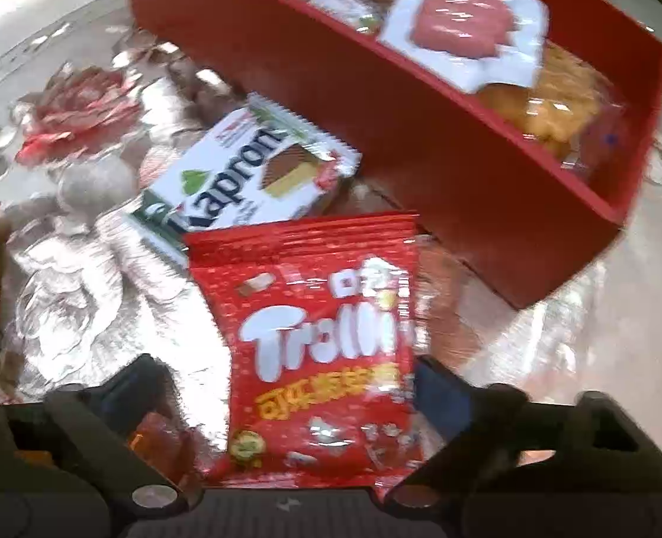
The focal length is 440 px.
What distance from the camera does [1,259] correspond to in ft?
0.521

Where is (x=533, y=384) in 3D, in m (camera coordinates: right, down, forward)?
(0.082, 0.045, 0.159)

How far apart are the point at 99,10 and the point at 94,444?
29.8 cm

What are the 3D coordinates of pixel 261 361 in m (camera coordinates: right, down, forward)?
(-0.021, 0.028, 0.132)

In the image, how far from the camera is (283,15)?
0.478ft

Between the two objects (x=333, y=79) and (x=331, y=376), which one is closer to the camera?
(x=331, y=376)

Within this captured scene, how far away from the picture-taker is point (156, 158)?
0.187 m

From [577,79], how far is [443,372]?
0.152 metres

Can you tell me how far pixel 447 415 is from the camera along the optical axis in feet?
0.342

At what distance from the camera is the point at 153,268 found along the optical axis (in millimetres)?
164

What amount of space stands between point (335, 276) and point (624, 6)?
1.407 metres

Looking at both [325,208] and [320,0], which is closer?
[325,208]

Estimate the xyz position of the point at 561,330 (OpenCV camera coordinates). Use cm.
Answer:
(9.9, 2.6, 17.0)

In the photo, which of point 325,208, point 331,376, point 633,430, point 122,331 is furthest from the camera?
point 325,208

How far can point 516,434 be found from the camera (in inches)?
3.11

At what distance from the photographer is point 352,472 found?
0.402ft

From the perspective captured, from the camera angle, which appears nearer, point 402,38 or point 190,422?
point 190,422

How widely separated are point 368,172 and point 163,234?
3.37 inches

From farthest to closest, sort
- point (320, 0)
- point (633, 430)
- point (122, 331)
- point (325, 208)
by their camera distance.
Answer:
point (320, 0) → point (325, 208) → point (122, 331) → point (633, 430)

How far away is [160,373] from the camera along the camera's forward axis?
0.117 meters

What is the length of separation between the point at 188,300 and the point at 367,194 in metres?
0.086

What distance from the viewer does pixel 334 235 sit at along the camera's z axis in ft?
0.475

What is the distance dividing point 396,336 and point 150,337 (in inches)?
3.50
